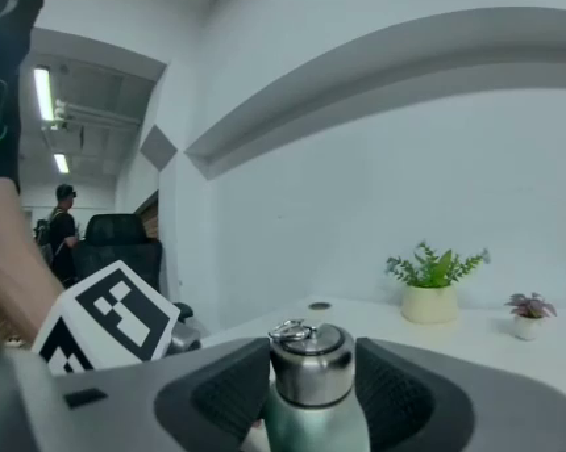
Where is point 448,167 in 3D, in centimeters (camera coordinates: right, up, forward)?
(41.7, 16.0, 40.0)

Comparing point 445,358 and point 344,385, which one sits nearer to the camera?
point 445,358

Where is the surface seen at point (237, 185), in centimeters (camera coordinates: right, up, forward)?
(-22.4, 19.7, 97.1)

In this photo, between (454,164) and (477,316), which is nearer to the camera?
(477,316)

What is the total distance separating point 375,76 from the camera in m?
0.52

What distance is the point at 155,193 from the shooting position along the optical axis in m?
1.68

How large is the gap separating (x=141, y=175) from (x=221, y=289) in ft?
6.30

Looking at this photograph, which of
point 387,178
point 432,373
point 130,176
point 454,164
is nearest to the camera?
point 432,373

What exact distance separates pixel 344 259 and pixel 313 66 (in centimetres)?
61.5

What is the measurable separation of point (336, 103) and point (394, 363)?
0.75 meters

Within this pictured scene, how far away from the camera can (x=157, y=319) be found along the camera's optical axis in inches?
4.76

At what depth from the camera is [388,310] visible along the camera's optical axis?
0.44m

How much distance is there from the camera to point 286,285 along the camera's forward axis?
2.485 ft

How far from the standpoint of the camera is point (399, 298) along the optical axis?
18.64 inches

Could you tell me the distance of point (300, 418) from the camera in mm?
93

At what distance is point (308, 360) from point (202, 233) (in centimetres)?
113.8

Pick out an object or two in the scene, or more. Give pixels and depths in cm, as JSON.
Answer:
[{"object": "lid", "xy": [311, 364], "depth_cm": 9.4}]

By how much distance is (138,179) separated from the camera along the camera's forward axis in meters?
2.21
